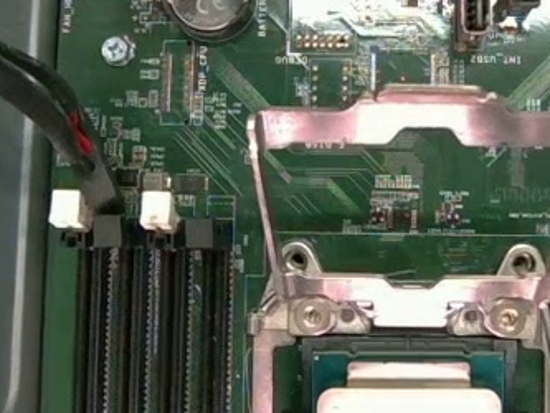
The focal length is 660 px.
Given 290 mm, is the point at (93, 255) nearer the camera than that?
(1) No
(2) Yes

2

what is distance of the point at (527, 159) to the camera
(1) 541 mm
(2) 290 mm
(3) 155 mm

3

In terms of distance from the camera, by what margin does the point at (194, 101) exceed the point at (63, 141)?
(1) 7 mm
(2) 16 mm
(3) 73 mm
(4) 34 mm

4

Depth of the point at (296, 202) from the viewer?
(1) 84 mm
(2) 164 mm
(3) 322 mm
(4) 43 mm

2

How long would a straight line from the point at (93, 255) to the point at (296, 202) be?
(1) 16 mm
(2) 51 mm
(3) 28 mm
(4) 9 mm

2

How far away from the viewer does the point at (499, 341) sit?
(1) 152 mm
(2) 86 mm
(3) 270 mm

1

